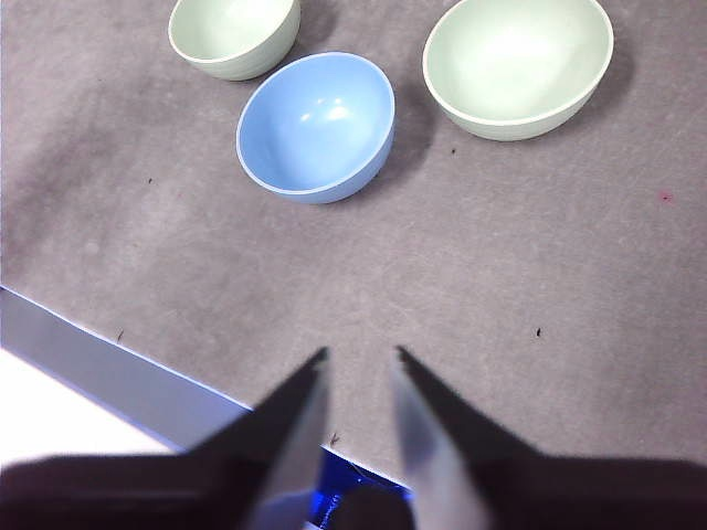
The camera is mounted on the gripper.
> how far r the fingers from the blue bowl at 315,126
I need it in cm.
The distance separating the blue bowl at 315,126 from the fingertips is 36.5 cm.
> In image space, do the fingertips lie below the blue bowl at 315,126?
Yes.
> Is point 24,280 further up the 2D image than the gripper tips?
Yes.
